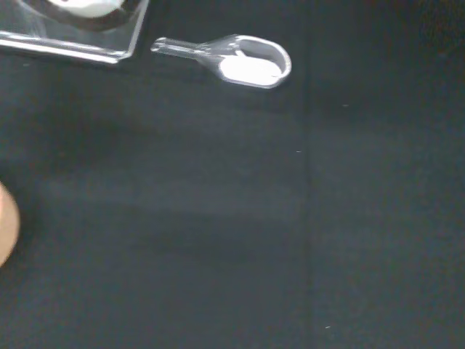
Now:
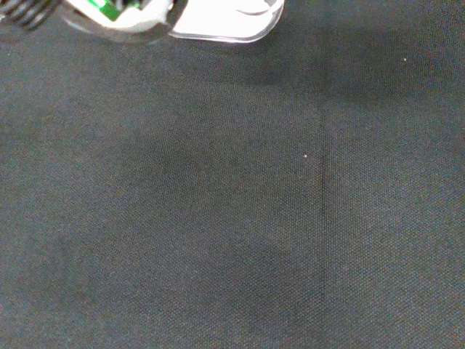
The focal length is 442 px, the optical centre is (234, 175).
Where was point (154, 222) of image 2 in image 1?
[225, 179]
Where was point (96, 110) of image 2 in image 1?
[185, 118]
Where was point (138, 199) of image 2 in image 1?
[215, 168]
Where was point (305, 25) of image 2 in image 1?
[296, 77]
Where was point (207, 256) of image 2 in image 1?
[253, 197]
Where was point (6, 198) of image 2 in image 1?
[143, 164]
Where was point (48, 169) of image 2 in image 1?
[164, 149]
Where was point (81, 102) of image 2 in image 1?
[175, 112]
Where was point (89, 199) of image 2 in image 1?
[189, 166]
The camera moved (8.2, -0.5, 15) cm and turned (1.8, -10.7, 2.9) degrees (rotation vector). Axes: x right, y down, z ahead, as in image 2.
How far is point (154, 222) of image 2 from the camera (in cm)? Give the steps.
In image 1: (225, 179)
Lens distortion: small
With the camera's turn undone = (225, 179) rotated by (-1.8, 10.7, -2.9) degrees = (309, 191)
Disparity in x = 309 - 154 = 155 px
Pixels from centre = 309 - 234 = 75 px
Depth = (focal length × move right - pixels from centre × move ahead) / disparity = (442 × 8.2 - 75 × 15) / 155 = (3624.4 - 1125) / 155 = 2499.4 / 155 = 16.1 cm
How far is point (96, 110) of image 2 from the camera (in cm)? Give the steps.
In image 1: (185, 118)
Lens distortion: small
With the camera's turn undone = (185, 118) rotated by (-1.8, 10.7, -2.9) degrees = (265, 133)
Disparity in x = 265 - 96 = 169 px
Pixels from centre = 265 - 234 = 31 px
Depth = (focal length × move right - pixels from centre × move ahead) / disparity = (442 × 8.2 - 31 × 15) / 169 = (3624.4 - 465) / 169 = 3159.4 / 169 = 18.7 cm
